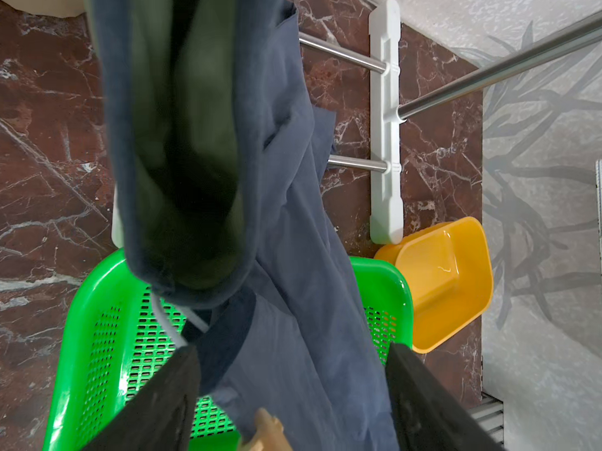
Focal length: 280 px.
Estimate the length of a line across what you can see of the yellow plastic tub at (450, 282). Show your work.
True size ≈ 18.3 cm
Edge pixels: (423, 229), (465, 327)
Apparent size = √((465 − 423)² + (327 − 229)²) = 107 px
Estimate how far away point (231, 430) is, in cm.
34.8
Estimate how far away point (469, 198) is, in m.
0.61
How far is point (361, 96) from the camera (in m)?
0.48
